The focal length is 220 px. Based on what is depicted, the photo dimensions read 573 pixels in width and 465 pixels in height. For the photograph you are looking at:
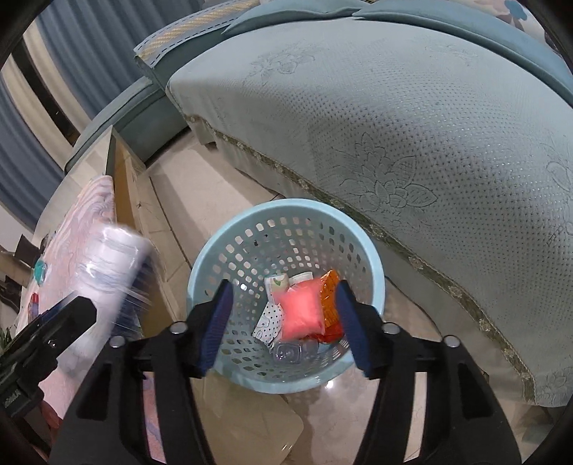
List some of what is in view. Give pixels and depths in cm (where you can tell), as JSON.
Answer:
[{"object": "dotted wrapper", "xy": [269, 320], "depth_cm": 38.8}, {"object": "floor", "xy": [201, 193], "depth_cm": 80.2}, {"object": "clear cup", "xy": [290, 352]}, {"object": "pink packet", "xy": [303, 309], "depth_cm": 35.6}, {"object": "light blue perforated basket", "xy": [211, 272], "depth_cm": 33.8}, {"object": "orange wrapper", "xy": [330, 308]}]

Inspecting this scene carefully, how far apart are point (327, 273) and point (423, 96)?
31.7 centimetres

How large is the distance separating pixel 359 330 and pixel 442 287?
0.28 meters

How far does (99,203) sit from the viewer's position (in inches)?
9.87

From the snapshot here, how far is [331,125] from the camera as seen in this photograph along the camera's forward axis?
0.765ft

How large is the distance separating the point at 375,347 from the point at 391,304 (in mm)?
431

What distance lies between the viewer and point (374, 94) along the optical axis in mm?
179

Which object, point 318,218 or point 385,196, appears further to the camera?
point 318,218

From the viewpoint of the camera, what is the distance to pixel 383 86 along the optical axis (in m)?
0.18

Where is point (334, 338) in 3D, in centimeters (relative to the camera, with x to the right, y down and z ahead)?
(8.4, 18.7, 35.3)

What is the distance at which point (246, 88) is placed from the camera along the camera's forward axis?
0.31 metres

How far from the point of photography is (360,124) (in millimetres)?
200

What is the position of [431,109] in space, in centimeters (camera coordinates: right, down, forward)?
(13.3, -11.3, 14.7)

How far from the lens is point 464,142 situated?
12.8 cm

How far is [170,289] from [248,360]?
0.635ft

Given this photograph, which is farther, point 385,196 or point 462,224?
point 385,196

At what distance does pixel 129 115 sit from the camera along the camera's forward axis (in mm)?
803

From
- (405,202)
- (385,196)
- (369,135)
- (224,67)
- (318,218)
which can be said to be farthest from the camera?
(224,67)
